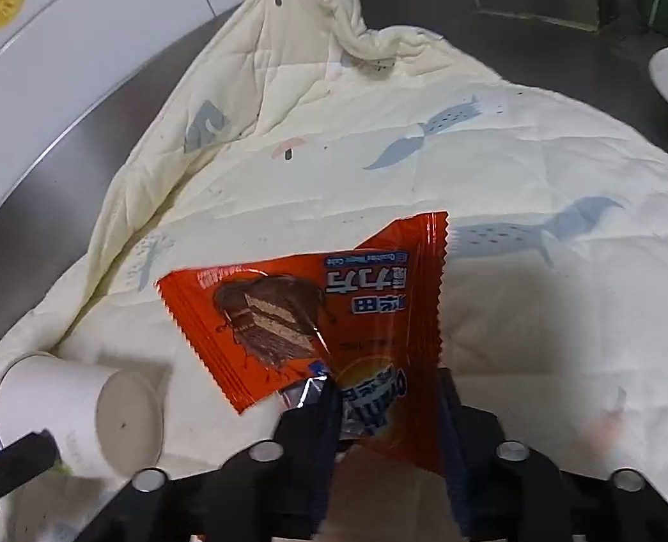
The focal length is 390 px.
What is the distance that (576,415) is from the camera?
0.107m

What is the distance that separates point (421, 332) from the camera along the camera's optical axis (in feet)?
0.373

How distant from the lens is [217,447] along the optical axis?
0.158m

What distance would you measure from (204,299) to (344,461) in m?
0.077

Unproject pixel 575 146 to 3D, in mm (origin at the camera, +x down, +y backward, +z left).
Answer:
(-70, -178, -130)

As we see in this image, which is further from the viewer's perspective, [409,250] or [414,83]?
[414,83]

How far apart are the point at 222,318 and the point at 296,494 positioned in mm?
76

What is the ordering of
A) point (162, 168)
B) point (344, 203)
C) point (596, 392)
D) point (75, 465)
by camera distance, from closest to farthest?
point (596, 392) → point (75, 465) → point (344, 203) → point (162, 168)

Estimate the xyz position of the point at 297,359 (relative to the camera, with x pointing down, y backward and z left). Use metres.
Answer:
(0.029, -0.128, 0.012)

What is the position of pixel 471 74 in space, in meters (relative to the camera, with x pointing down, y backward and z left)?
(-0.154, -0.263, -0.102)

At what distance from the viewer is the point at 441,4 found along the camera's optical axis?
0.374 metres

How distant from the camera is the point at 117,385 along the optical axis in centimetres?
15.8

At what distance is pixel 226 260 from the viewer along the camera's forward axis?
235 millimetres

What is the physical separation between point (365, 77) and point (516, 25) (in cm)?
20.0

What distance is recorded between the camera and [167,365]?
0.661 ft

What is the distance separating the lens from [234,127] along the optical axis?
1.014 ft

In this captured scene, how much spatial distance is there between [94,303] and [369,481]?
0.857 ft

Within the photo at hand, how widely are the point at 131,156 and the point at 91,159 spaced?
52 millimetres

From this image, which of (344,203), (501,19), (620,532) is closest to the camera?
(620,532)

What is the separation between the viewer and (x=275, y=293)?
0.398 feet

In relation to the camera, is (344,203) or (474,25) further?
(474,25)

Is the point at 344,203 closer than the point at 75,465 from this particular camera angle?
No

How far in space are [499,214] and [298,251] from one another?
0.348 ft
